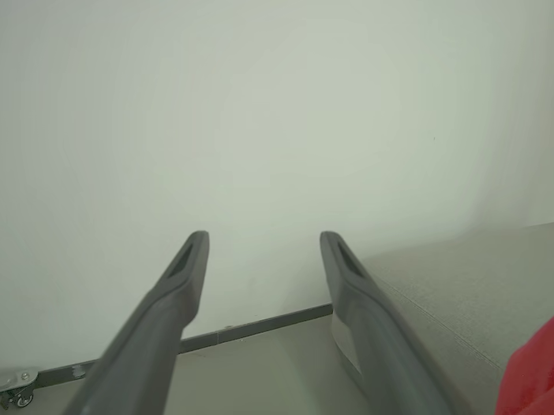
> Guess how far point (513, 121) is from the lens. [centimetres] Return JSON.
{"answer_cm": 104.8}
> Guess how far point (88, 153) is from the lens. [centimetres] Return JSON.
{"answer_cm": 56.5}
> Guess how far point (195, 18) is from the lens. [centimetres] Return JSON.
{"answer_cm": 56.8}
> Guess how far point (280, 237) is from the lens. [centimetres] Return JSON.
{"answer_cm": 80.6}
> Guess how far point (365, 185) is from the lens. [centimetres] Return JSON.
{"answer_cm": 86.8}
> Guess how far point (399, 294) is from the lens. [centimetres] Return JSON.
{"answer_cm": 55.6}
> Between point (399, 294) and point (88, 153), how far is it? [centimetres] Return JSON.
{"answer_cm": 69.5}
